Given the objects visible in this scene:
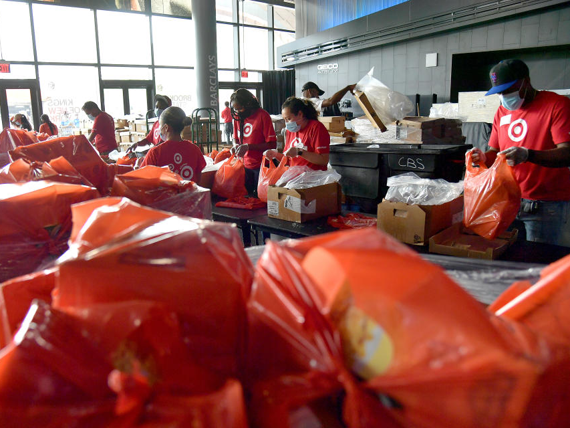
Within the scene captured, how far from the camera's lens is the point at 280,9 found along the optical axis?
14820 millimetres

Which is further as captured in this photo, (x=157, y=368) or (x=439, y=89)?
(x=439, y=89)

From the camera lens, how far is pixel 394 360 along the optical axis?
0.45m

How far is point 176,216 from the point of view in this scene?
0.75m

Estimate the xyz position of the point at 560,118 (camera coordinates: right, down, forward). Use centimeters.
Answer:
(147, -51, 225)

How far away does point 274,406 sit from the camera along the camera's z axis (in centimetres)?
50

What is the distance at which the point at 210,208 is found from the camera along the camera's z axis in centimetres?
178

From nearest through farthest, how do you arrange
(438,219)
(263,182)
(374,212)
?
(438,219) → (263,182) → (374,212)

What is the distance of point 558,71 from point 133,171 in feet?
26.0

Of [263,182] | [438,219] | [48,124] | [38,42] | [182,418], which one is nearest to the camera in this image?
[182,418]

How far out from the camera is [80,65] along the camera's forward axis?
10.8 m

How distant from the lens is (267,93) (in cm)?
1480

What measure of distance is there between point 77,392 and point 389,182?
2.15 meters

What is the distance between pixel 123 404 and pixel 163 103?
6.17 m

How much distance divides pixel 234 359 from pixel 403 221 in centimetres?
175

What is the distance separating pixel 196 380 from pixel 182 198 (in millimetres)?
1158

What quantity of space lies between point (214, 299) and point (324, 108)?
17.1 ft

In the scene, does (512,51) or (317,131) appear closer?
(317,131)

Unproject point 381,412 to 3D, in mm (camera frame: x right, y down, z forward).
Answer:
(109, 224, 469)

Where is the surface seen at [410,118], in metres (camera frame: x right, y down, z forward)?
(1.41, -1.08, 4.69)

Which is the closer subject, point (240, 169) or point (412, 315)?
point (412, 315)

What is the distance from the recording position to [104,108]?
37.5 ft

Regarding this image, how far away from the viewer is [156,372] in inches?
19.0
